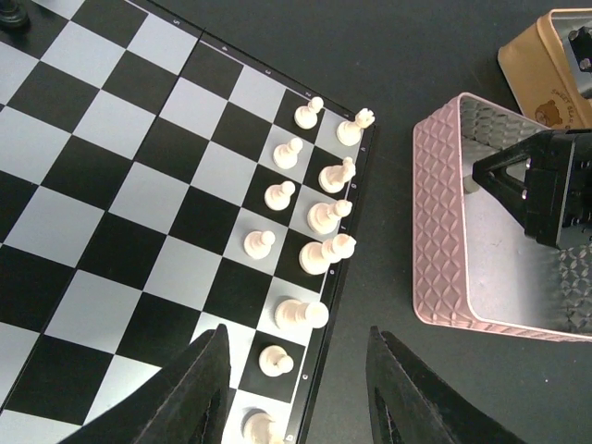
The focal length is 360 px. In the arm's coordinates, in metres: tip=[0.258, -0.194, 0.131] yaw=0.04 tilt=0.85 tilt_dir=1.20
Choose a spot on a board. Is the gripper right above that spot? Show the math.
Board: pixel (142, 127)
Where the gripper would land: (215, 344)
Offset right in the picture ≈ -0.050 m
Offset up in the picture ≈ 0.116 m
Picture right, in the arm's axes = (cos(yaw), sin(yaw)) = (cos(0.04), sin(0.04)) = (0.999, 0.040)
Picture up, in the arm's axes = (-sin(yaw), cos(yaw)) = (-0.040, 0.999)
Move = offset right × picture right + offset up × picture up = -0.050 × (0.999, 0.040) + 0.116 × (-0.040, 0.999) = (-0.055, 0.114) m
Goal = tip + move = (0.258, -0.194) + (-0.055, 0.114) = (0.203, -0.080) m
Length of the move = √((-0.055)² + 0.114²) = 0.127 m
Lined up (within 0.02 m)? 0.127 ≥ 0.02, so no
